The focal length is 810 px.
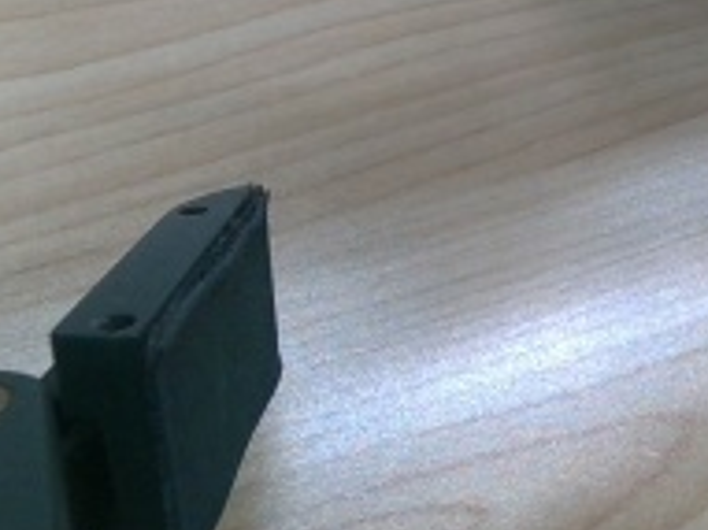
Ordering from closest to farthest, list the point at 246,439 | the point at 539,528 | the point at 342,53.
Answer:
1. the point at 246,439
2. the point at 539,528
3. the point at 342,53

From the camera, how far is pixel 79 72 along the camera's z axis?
0.15 meters

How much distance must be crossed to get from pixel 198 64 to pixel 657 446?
107mm

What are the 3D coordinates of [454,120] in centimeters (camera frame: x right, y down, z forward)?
(2.0, -2.8, 15.5)

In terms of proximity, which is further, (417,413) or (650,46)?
(650,46)

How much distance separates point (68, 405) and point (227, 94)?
9.0 centimetres

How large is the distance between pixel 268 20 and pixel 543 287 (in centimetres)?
7.6

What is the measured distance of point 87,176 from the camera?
0.14 m

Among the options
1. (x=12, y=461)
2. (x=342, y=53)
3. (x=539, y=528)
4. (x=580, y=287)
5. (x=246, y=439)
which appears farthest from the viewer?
(x=342, y=53)

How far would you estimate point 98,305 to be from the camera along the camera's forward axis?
0.08 m

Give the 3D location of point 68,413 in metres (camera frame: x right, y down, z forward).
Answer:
(-0.024, 0.013, 0.074)

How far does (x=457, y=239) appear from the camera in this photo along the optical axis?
142 mm

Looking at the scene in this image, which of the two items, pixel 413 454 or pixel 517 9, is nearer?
pixel 413 454

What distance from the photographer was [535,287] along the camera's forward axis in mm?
139

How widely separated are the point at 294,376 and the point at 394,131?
52 mm

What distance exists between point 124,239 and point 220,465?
59 mm

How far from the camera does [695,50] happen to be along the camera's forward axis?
0.17 metres

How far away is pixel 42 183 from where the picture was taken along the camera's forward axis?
0.14 metres

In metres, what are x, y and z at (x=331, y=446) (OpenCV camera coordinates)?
(-0.003, 0.027, 0.122)

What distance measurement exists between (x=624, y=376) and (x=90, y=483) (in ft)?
0.29

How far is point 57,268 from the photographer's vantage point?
0.434 feet

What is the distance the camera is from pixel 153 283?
0.262 feet

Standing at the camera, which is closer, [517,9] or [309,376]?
[309,376]
